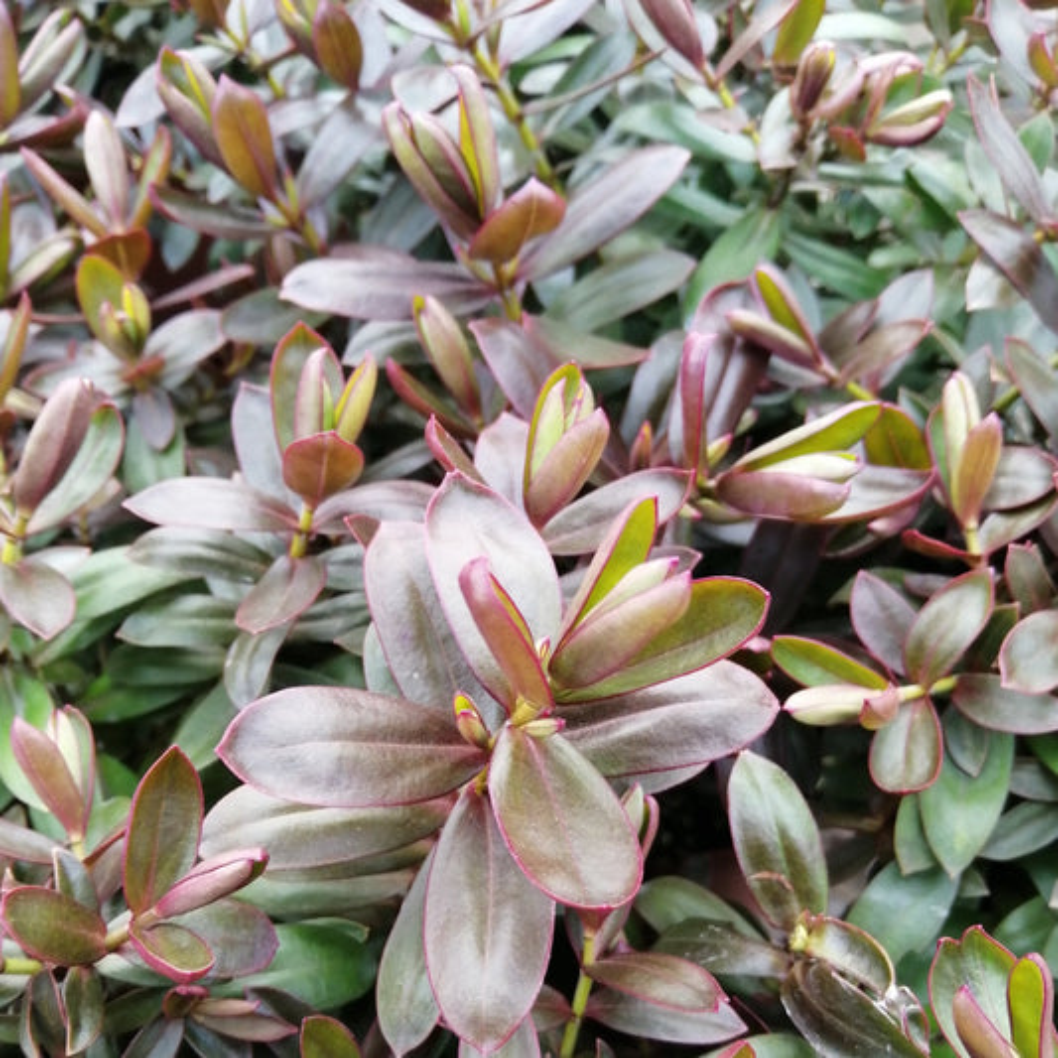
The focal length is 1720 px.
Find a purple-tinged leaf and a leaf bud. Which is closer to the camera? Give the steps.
Purple-tinged leaf: pixel (346, 749), depth ≈ 32.0 cm
Leaf bud: pixel (812, 78), depth ≈ 44.5 cm
Comparison: 32.0 < 44.5
Closer: purple-tinged leaf
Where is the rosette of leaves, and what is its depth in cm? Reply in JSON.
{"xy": [276, 503], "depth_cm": 40.9}
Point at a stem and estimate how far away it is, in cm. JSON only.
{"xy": [578, 999], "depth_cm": 37.0}
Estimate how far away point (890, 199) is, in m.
0.502
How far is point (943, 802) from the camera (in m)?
0.391
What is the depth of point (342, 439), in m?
0.383
